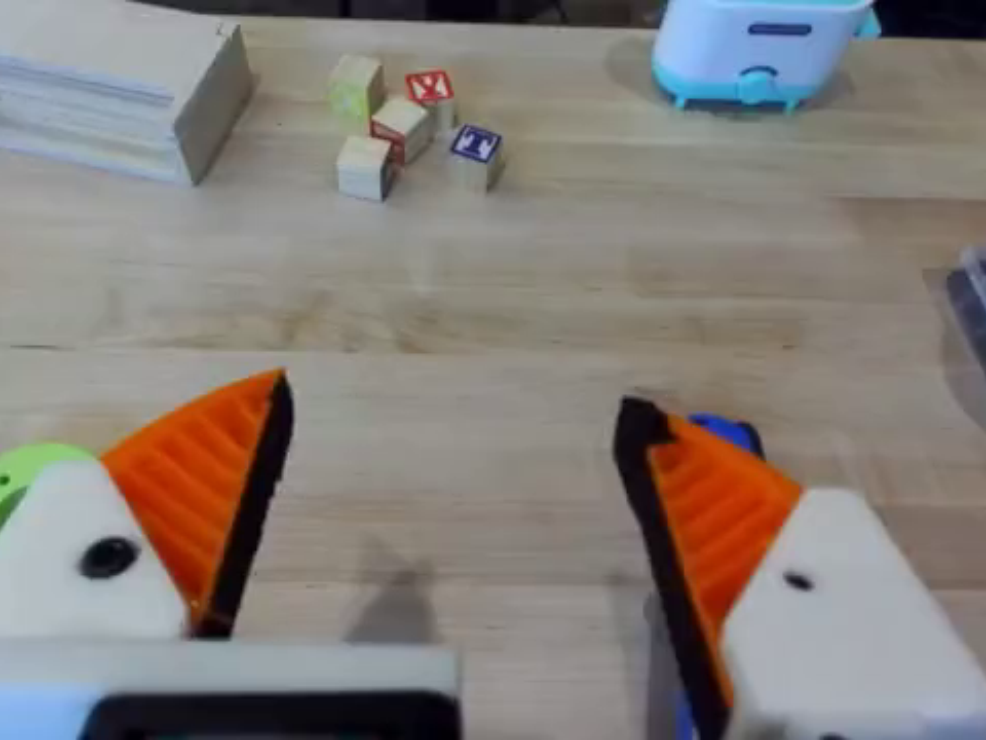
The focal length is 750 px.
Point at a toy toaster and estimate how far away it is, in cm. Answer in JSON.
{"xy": [750, 52], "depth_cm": 52.3}
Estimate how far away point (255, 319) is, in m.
0.464
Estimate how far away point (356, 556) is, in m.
0.393
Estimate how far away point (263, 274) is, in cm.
48.2
